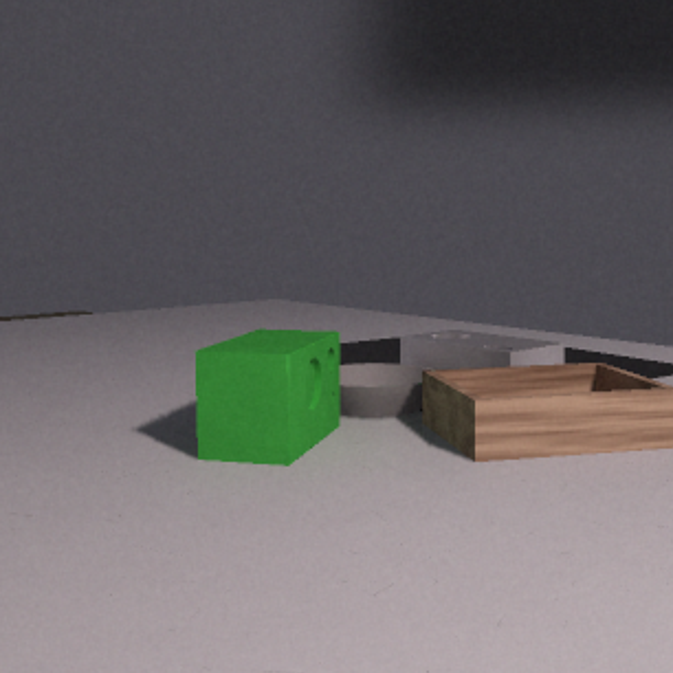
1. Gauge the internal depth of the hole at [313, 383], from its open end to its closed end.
0.4 cm
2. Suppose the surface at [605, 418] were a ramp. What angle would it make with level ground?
90°
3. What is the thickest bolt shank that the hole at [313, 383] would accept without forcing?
2.6 cm
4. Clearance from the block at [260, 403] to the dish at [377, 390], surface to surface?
1.0 cm
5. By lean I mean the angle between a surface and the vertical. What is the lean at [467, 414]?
0°
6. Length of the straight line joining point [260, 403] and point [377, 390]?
10.1 cm
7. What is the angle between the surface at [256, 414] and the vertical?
0°
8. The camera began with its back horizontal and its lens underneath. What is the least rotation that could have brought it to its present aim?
82°
